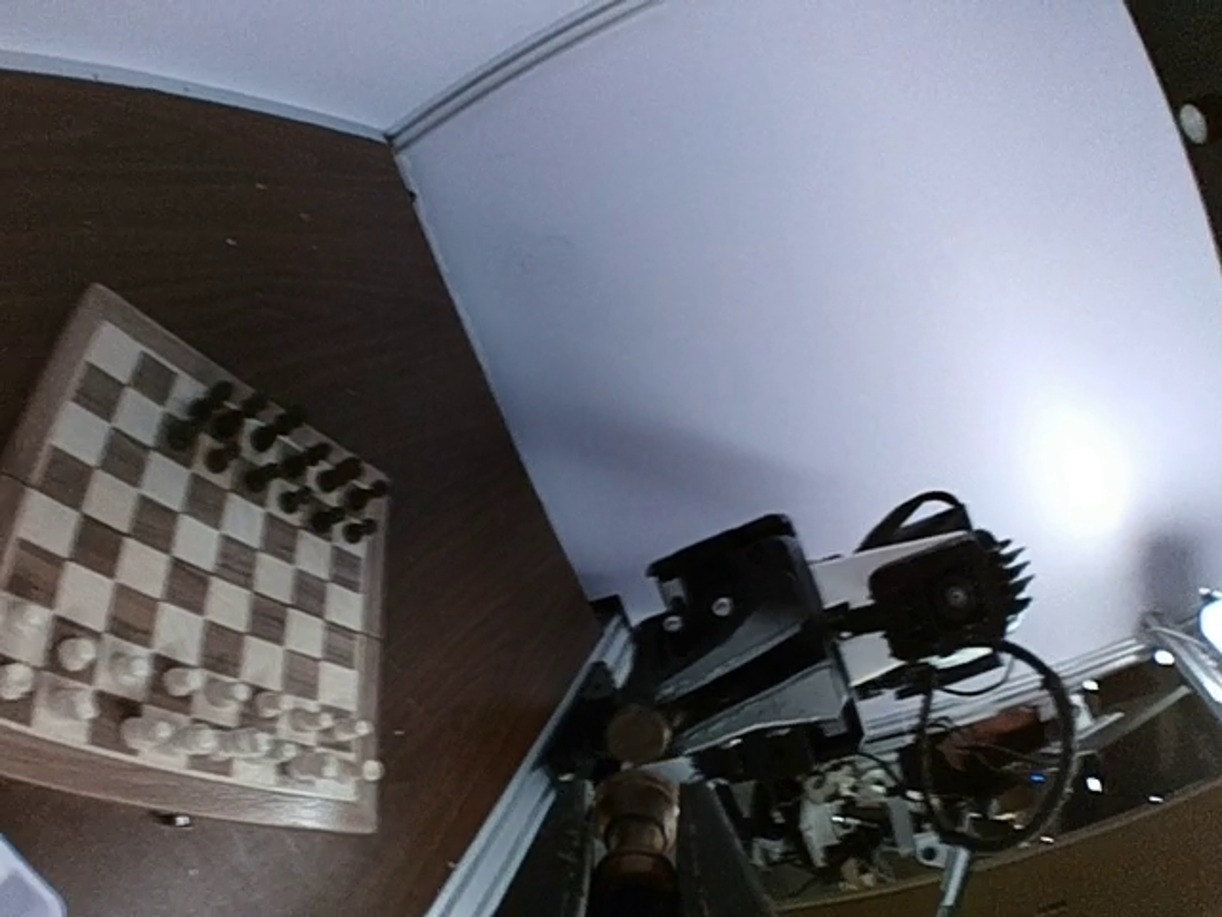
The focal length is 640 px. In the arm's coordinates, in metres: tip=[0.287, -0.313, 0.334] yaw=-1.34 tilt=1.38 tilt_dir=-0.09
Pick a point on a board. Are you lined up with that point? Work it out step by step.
Board: pixel (138, 553)
Spot straight below the gripper: (79, 809)
Gap right in the image ≈ -0.031 m, after correcting for the viewing angle (in raw pixels, the point is right of the landing spot)
Gap up in the image ≈ 0.141 m
Image right, in the arm's axes = (cos(yaw), sin(yaw)) = (cos(-1.34), sin(-1.34)) = (0.229, -0.973)
Image up, in the arm's axes = (-sin(yaw), cos(yaw)) = (0.973, 0.229)
Move = gap right × image right + gap up × image up = -0.031 × (0.229, -0.973) + 0.141 × (0.973, 0.229) = (0.130, 0.062) m
Target = tip + move = (0.287, -0.313) + (0.130, 0.062) = (0.417, -0.251) m
Length of the move = √(0.130² + 0.062²) = 0.144 m
Lined up (within 0.02 m)? 0.144 ≥ 0.02, so no
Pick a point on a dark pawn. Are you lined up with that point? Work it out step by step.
Dark pawn: pixel (367, 526)
Spot straight below the gripper: (79, 809)
Gap right in the image ≈ 0.113 m
Gap up in the image ≈ 0.269 m
Image right, in the arm's axes = (cos(yaw), sin(yaw)) = (cos(-1.34), sin(-1.34)) = (0.229, -0.973)
Image up, in the arm's axes = (-sin(yaw), cos(yaw)) = (0.973, 0.229)
Move = gap right × image right + gap up × image up = 0.113 × (0.229, -0.973) + 0.269 × (0.973, 0.229) = (0.288, -0.048) m
Target = tip + move = (0.287, -0.313) + (0.288, -0.048) = (0.575, -0.361) m
Length of the move = √(0.288² + (-0.048)²) = 0.292 m
Lined up (within 0.02 m)? 0.292 ≥ 0.02, so no
